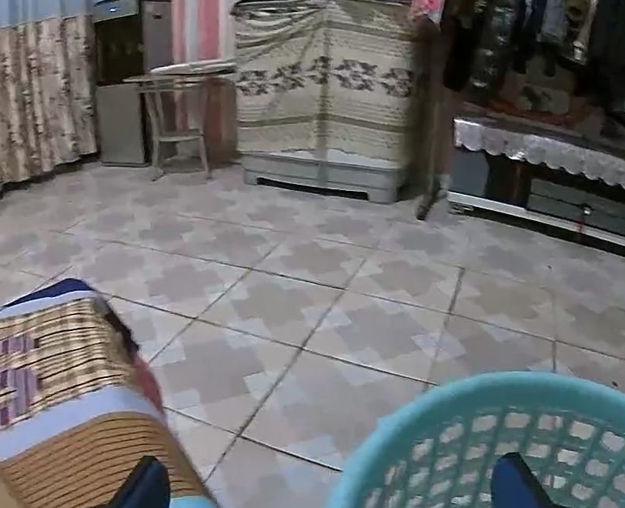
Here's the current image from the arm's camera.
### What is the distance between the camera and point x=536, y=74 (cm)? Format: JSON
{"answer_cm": 186.1}

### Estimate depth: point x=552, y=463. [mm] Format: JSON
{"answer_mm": 263}

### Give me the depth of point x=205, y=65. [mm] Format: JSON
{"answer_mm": 2321}

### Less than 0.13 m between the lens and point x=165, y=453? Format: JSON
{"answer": false}

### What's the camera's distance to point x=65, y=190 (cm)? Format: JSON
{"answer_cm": 229.3}

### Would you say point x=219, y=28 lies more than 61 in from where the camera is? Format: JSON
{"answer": true}

